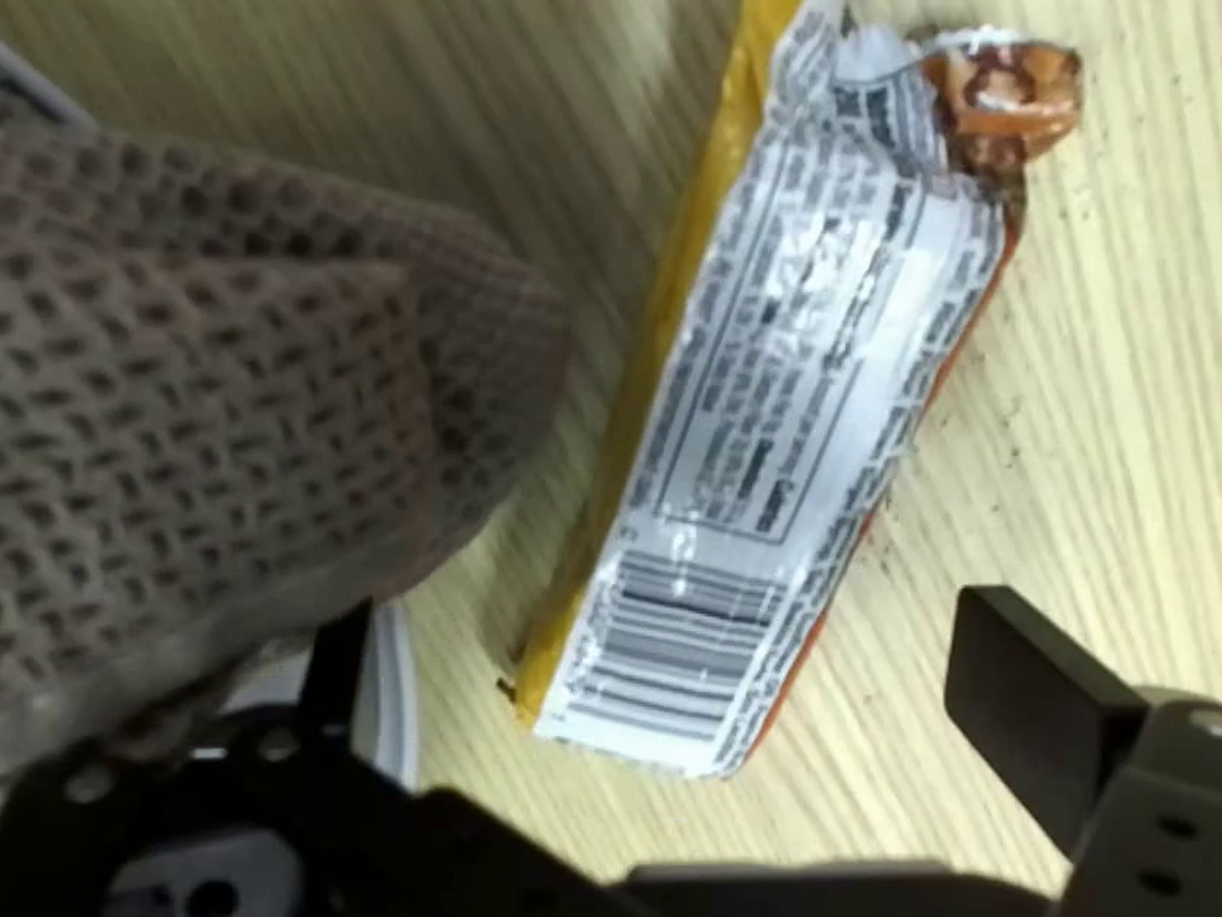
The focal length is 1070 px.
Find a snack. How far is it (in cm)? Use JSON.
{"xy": [853, 209], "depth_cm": 12.9}
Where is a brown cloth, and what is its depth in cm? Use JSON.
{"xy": [16, 403], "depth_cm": 10.7}
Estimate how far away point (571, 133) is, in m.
0.152
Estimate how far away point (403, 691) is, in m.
0.175
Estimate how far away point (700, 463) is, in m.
0.145
